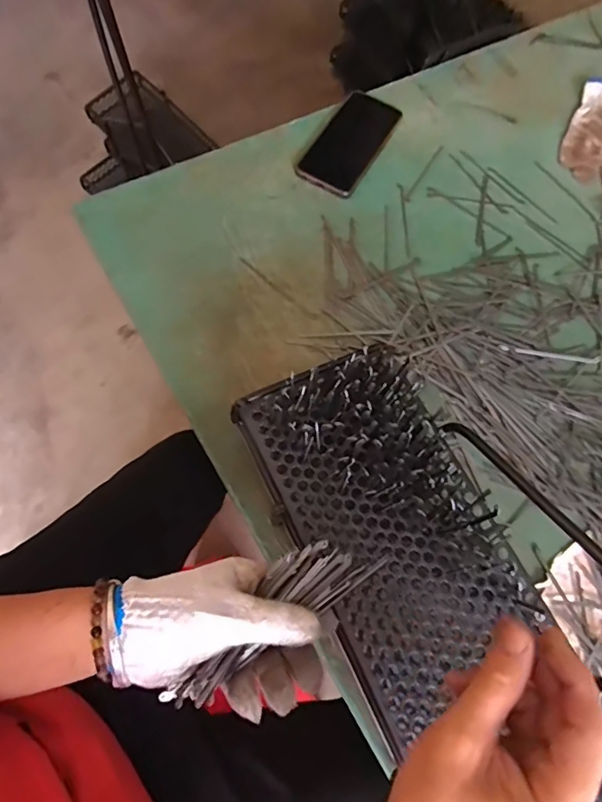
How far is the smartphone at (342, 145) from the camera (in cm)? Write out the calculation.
Edge pixels: (378, 99), (318, 186)
Actual size across the line of sight ≈ 13.1 cm
Size in pixels = √((378 − 318)² + (186 − 99)²) = 106 px
Focal length ≈ 510 px
Depth = focal length × actual size / size in pixels = 510 × 13.1 / 106 = 63.0 cm
